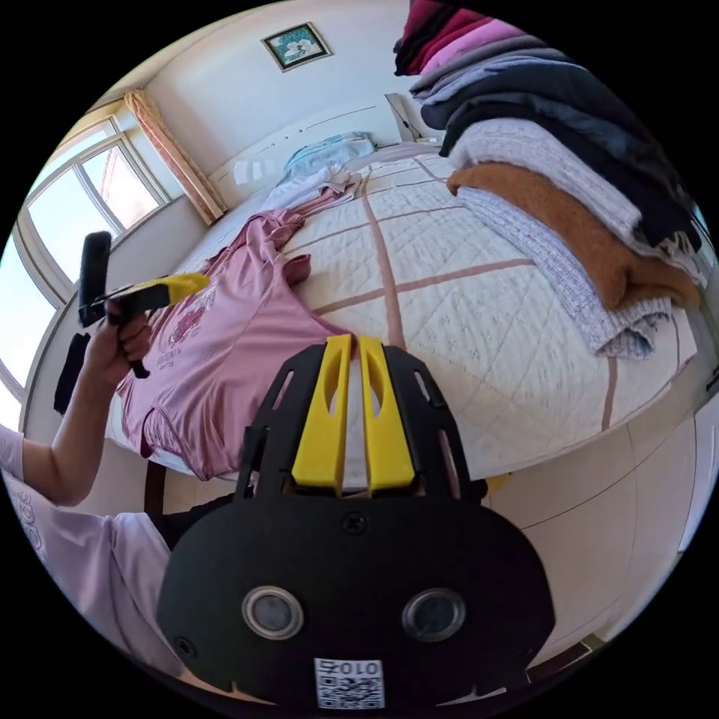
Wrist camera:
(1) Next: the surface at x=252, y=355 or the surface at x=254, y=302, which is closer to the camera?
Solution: surface at x=252, y=355
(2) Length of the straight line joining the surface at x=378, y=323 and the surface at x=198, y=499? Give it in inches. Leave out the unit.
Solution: 69.7
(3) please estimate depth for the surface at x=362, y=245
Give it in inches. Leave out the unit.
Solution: 13.6
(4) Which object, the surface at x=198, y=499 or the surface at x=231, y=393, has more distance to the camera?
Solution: surface at x=198, y=499
